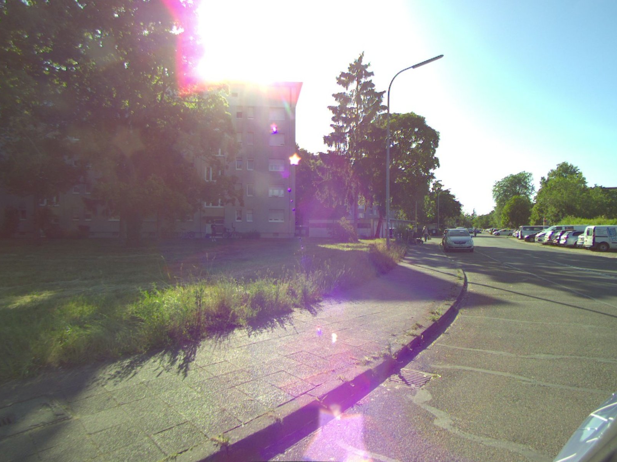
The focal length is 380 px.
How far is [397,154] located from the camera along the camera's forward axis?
1400 inches

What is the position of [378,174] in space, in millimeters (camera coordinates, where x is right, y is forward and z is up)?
(6005, 33339, 4744)

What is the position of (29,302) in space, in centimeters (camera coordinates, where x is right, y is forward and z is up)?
(-446, 598, -109)

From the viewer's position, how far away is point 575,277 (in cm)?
1191

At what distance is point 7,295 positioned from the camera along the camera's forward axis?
259 inches

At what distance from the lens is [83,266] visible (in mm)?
12849

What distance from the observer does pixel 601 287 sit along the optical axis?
10.1 metres

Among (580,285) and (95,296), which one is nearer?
(95,296)

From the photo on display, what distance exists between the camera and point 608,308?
7.47m

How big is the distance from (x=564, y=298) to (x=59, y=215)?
4276cm

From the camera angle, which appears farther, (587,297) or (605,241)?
(605,241)

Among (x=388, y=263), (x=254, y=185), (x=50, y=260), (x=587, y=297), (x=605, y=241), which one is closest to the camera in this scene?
(x=587, y=297)

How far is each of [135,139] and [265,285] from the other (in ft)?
58.2

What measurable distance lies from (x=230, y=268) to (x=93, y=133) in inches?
640

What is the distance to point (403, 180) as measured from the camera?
37833 mm

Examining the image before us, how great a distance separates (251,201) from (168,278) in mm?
32091

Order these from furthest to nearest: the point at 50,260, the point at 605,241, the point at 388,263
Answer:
the point at 605,241 > the point at 50,260 > the point at 388,263

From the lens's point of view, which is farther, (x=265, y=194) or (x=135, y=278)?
(x=265, y=194)

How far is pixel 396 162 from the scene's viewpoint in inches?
1594

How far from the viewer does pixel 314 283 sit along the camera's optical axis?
8.27 m

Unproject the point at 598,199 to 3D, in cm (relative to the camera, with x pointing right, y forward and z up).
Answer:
(4492, 6078, 469)

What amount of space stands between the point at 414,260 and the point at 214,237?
2756cm

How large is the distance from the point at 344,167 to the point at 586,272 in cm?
2276
